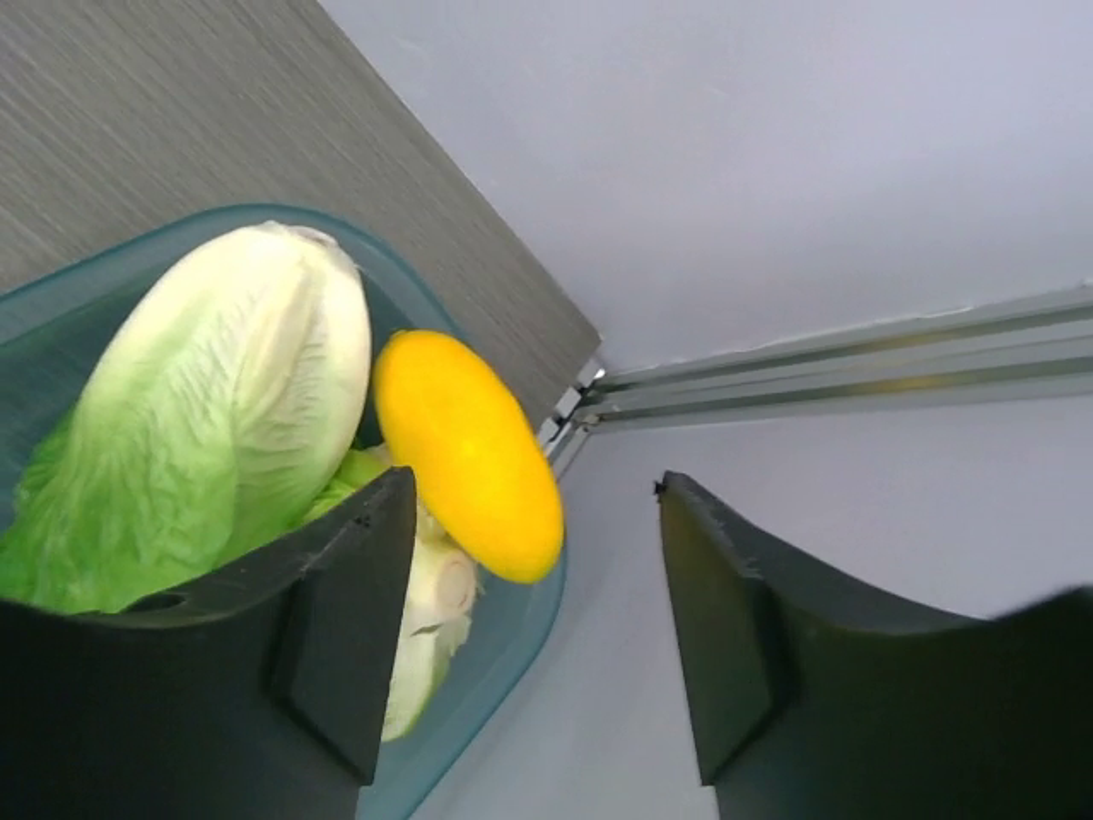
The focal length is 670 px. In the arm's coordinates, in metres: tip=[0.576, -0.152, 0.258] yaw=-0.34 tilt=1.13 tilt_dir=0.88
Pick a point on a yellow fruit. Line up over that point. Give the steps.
Yellow fruit: at (465, 448)
Where the gripper would land: (320, 492)
Error right in the image ~ 0.052 m
Error up in the image ~ 0.019 m
Image right, in the arm's axes = (cos(yaw), sin(yaw)) = (cos(-0.34), sin(-0.34)) = (0.943, -0.333)
Image up, in the arm's axes = (-sin(yaw), cos(yaw)) = (0.333, 0.943)
Move = error right * image right + error up * image up = 0.052 * (0.943, -0.333) + 0.019 * (0.333, 0.943) = (0.055, 0.001) m
Target = tip + move = (0.576, -0.152) + (0.055, 0.001) = (0.631, -0.151) m
Length of the move = sqrt(0.055**2 + 0.001**2) = 0.055 m
Lined up before the move (within 0.02 m)? 0.055 >= 0.02, so no
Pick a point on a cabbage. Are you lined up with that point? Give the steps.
Cabbage: at (222, 410)
Where the gripper would land: (320, 492)
Error right in the image ~ -0.042 m
Error up in the image ~ 0.028 m
Image right, in the arm's axes = (cos(yaw), sin(yaw)) = (cos(-0.34), sin(-0.34)) = (0.943, -0.333)
Image up, in the arm's axes = (-sin(yaw), cos(yaw)) = (0.333, 0.943)
Move = error right * image right + error up * image up = -0.042 * (0.943, -0.333) + 0.028 * (0.333, 0.943) = (-0.030, 0.040) m
Target = tip + move = (0.576, -0.152) + (-0.030, 0.040) = (0.546, -0.112) m
Length of the move = sqrt((-0.030)**2 + 0.040**2) = 0.050 m
Lined up (within 0.02 m)? 0.050 >= 0.02, so no
